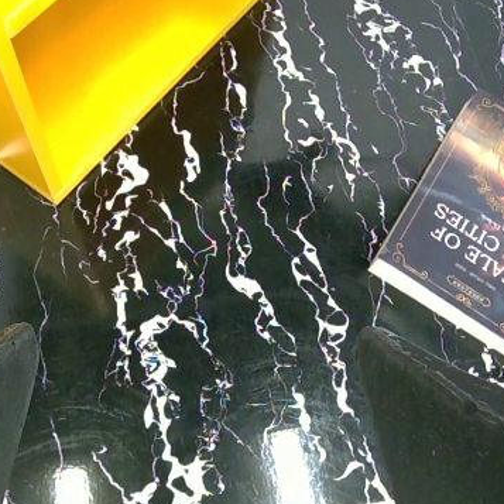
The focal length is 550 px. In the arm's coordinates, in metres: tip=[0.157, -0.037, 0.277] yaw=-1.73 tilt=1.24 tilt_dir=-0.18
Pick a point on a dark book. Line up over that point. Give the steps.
Dark book: pixel (463, 249)
Going straight down, the gripper lands at: (184, 432)
Error right in the picture: about 0.221 m
Error up in the picture: about 0.142 m
Picture right, in the arm's axes = (cos(yaw), sin(yaw)) = (cos(-1.73), sin(-1.73)) = (-0.159, -0.987)
Picture up, in the arm's axes = (-sin(yaw), cos(yaw)) = (0.987, -0.159)
Move = error right * picture right + error up * picture up = 0.221 * (-0.159, -0.987) + 0.142 * (0.987, -0.159) = (0.105, -0.241) m
Goal = tip + move = (0.157, -0.037) + (0.105, -0.241) = (0.262, -0.278) m
Length of the move = sqrt(0.105^2 + (-0.241)^2) = 0.263 m
Already lined up (within 0.02 m)? 0.263 >= 0.02, so no
